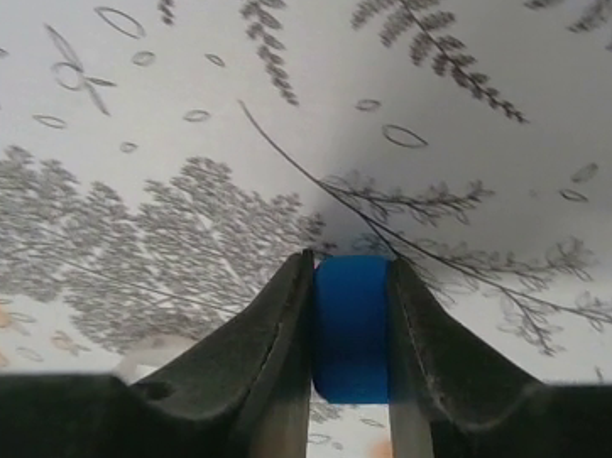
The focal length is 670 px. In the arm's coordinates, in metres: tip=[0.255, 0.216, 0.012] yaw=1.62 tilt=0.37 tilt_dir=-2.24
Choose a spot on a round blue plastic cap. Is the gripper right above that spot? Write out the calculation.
Round blue plastic cap: pixel (350, 281)
Going straight down, the gripper lands at: (348, 270)
Offset right in the picture: about 0.004 m
Offset up in the picture: about 0.008 m
Picture right, in the arm's axes = (cos(yaw), sin(yaw)) = (cos(1.62), sin(1.62)) = (-0.049, 0.999)
Picture up, in the arm's axes = (-sin(yaw), cos(yaw)) = (-0.999, -0.049)
Move = offset right * picture right + offset up * picture up = 0.004 * (-0.049, 0.999) + 0.008 * (-0.999, -0.049) = (-0.008, 0.004) m
Goal = tip + move = (0.255, 0.216) + (-0.008, 0.004) = (0.247, 0.220) m
Length of the move = sqrt((-0.008)^2 + 0.004^2) = 0.009 m
Lined up (within 0.02 m)? 0.009 < 0.02, so yes
